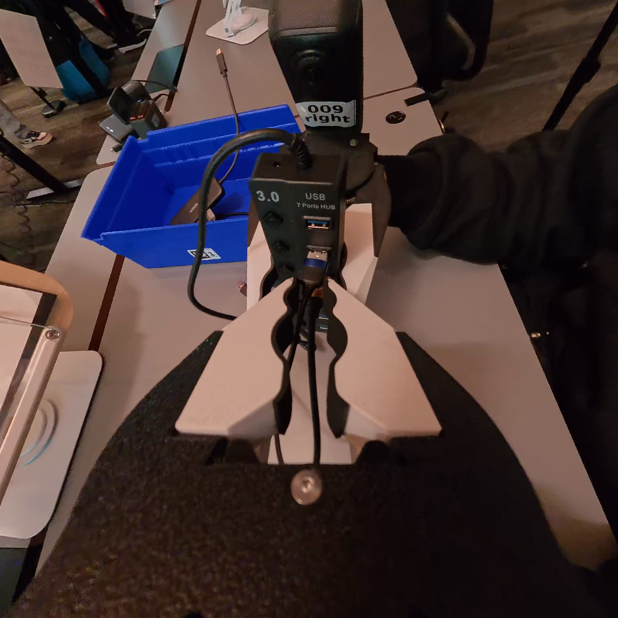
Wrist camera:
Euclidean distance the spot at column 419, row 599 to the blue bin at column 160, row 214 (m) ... 0.576
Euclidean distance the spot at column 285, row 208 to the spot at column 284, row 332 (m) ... 0.066
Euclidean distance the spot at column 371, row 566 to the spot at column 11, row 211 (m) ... 3.105
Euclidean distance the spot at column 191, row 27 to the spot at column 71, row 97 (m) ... 2.687
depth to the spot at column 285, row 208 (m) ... 0.131
